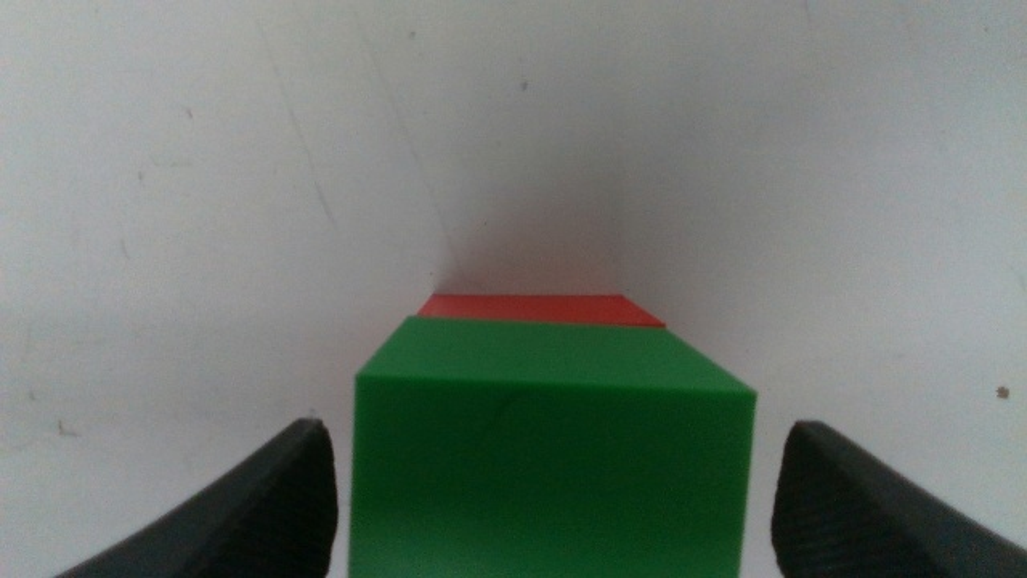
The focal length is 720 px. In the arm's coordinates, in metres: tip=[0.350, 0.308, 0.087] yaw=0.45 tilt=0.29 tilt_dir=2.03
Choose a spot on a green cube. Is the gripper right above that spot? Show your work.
Green cube: at (551, 458)
Where the gripper would land: (554, 481)
Gap right in the picture ≈ -0.002 m
Gap up in the picture ≈ 0.009 m
Picture right, in the arm's axes = (cos(yaw), sin(yaw)) = (cos(0.45), sin(0.45)) = (0.900, 0.435)
Picture up, in the arm's axes = (-sin(yaw), cos(yaw)) = (-0.435, 0.900)
Move = gap right * picture right + gap up * picture up = -0.002 * (0.900, 0.435) + 0.009 * (-0.435, 0.900) = (-0.006, 0.007) m
New position = tip + move = (0.350, 0.308) + (-0.006, 0.007) = (0.344, 0.315) m
Length of the move = sqrt((-0.006)^2 + 0.007^2) = 0.009 m
Lined up (within 0.02 m)? 0.009 < 0.02, so yes
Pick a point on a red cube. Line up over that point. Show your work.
Red cube: at (543, 309)
Where the gripper would land: (554, 481)
Gap right in the picture ≈ -0.001 m
Gap up in the picture ≈ 0.024 m
Picture right, in the arm's axes = (cos(yaw), sin(yaw)) = (cos(0.45), sin(0.45)) = (0.900, 0.435)
Picture up, in the arm's axes = (-sin(yaw), cos(yaw)) = (-0.435, 0.900)
Move = gap right * picture right + gap up * picture up = -0.001 * (0.900, 0.435) + 0.024 * (-0.435, 0.900) = (-0.011, 0.021) m
New position = tip + move = (0.350, 0.308) + (-0.011, 0.021) = (0.339, 0.329) m
Length of the move = sqrt((-0.011)^2 + 0.021^2) = 0.024 m
Already lined up (within 0.02 m)? 0.024 >= 0.02, so no
